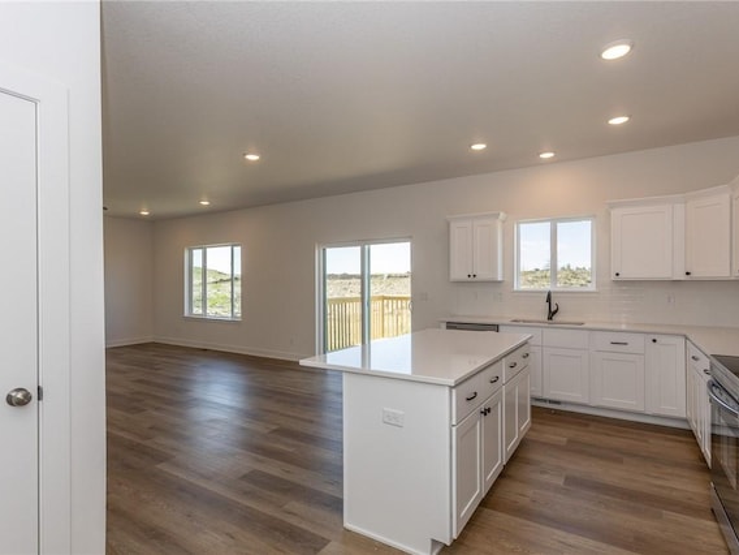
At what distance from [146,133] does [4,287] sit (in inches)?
104

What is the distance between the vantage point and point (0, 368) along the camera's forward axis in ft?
4.76

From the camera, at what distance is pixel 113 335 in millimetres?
8324

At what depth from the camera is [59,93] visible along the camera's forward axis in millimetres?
1600

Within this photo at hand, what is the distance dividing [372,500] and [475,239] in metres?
3.45

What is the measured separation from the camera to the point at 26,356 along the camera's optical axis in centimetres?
151

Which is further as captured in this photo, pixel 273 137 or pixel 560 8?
pixel 273 137

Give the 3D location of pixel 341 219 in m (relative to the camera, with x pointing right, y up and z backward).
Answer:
(-0.43, 0.90, -6.39)

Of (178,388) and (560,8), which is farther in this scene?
(178,388)

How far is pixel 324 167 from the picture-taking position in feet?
15.6

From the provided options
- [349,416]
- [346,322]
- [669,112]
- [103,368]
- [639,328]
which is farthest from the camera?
[346,322]

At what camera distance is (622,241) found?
408cm

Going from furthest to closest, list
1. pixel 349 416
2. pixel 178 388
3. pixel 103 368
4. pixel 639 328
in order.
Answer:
pixel 178 388 → pixel 639 328 → pixel 349 416 → pixel 103 368

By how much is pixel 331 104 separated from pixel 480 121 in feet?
4.11

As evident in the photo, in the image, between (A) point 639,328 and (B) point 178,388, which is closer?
(A) point 639,328

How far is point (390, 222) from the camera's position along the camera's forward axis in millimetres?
5915

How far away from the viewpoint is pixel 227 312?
26.4 ft

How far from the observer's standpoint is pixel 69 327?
1622 mm

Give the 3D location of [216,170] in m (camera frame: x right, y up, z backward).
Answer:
(-1.81, 1.27, -4.88)

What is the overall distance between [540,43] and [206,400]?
14.9 ft

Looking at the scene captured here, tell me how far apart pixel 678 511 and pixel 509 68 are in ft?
9.28

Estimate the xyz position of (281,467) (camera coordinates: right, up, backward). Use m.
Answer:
(-0.64, -1.38, -3.00)

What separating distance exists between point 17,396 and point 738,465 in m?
3.03
